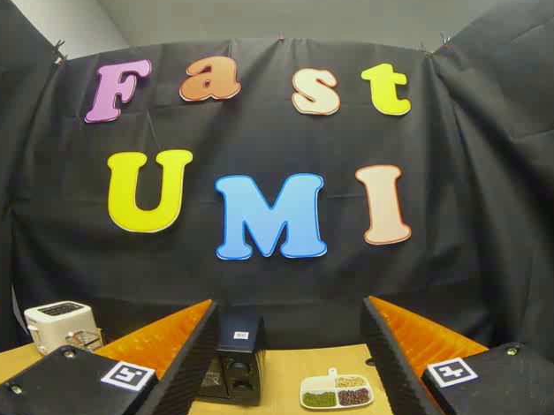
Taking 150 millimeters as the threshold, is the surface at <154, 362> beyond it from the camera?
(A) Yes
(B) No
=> B
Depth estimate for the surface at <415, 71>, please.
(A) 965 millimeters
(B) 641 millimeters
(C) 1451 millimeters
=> A
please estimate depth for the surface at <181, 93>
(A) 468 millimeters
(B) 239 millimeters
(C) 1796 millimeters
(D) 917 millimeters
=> D
